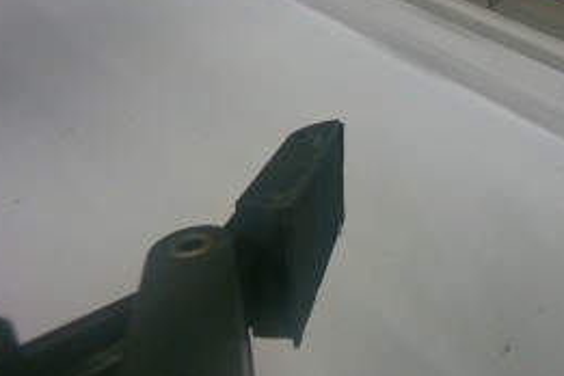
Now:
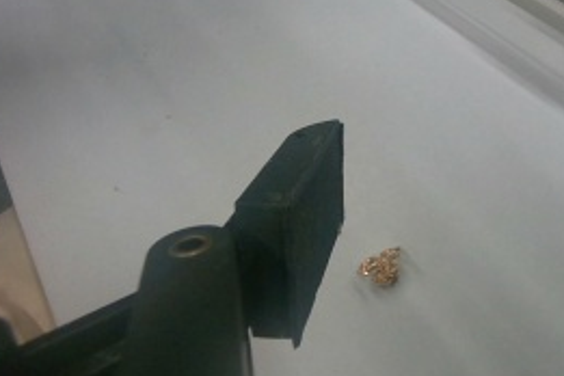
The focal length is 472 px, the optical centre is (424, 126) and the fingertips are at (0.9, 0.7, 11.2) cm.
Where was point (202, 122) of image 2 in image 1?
[105, 132]
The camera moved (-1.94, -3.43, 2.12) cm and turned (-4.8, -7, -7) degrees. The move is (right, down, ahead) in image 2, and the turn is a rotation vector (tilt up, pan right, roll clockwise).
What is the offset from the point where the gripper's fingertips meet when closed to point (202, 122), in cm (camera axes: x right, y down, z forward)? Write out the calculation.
In image 1: (105, 132)
Lens distortion: small
With the camera's turn undone = (105, 132) rotated by (4.8, 7, 7) degrees = (185, 60)
Disparity in y = 60 - 122 = -62 px
Pixels from centre = 60 - 126 = -66 px
Depth = (focal length * move down - pixels from centre * move ahead) / disparity = (472 * (-3.43) - (-66) * 2.12) / (-62) = (-1618.96 - (-139.92)) / (-62) = -1479.04 / (-62) = 23.9 cm
Right of the camera ~ -11.4 cm
Down from the camera ~ -0.2 cm
Offset = (right, down, depth) - fingertips = (-11.4, -0.2, 23.9) - (0.9, 0.7, 11.2) = (-12.3, -0.9, 12.7) cm
If I closed now, would that point be between the fingertips? no
